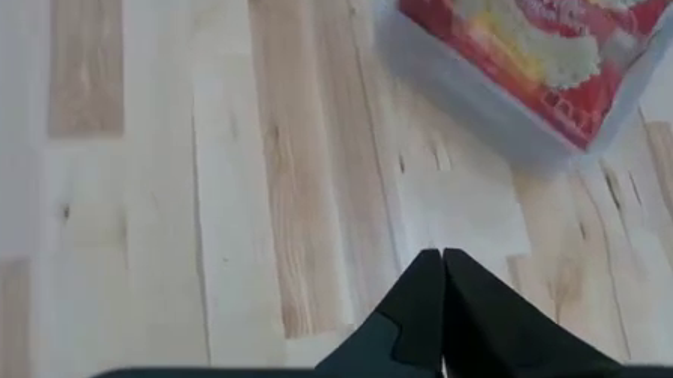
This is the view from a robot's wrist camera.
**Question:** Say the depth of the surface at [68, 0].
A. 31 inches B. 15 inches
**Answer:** B.

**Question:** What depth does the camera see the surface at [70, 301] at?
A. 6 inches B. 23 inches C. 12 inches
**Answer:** C.

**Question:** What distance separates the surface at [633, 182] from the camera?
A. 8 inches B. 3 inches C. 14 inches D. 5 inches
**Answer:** C.

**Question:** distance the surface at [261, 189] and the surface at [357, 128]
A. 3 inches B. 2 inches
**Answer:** A.

